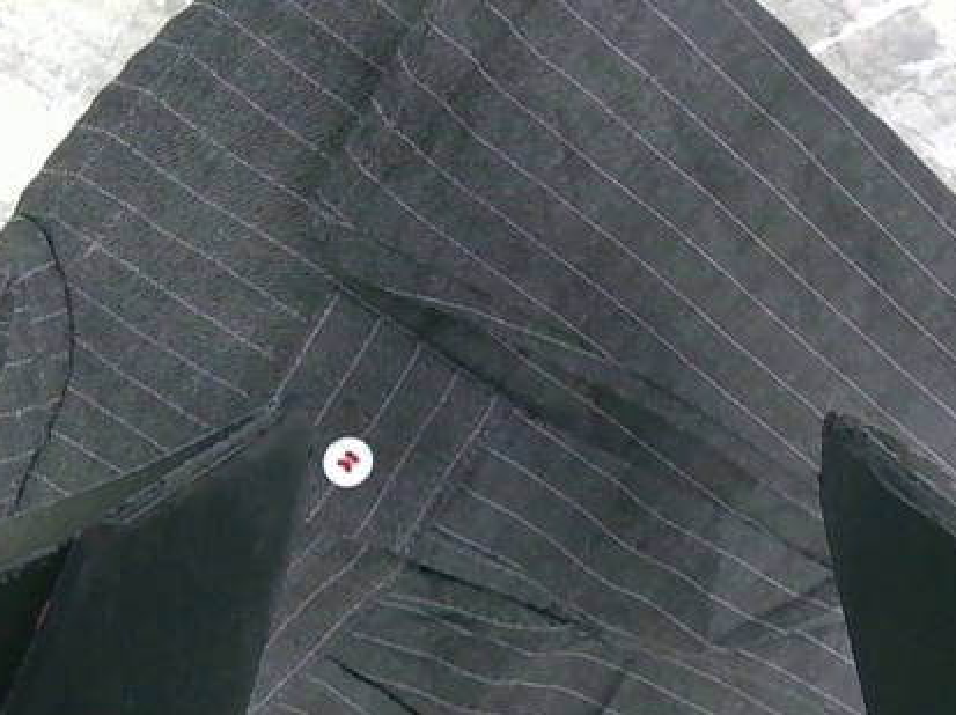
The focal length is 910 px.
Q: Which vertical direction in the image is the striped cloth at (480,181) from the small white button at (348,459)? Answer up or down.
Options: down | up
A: up
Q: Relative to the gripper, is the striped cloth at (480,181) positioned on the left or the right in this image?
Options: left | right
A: left
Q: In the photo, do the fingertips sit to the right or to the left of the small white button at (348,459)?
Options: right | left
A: right
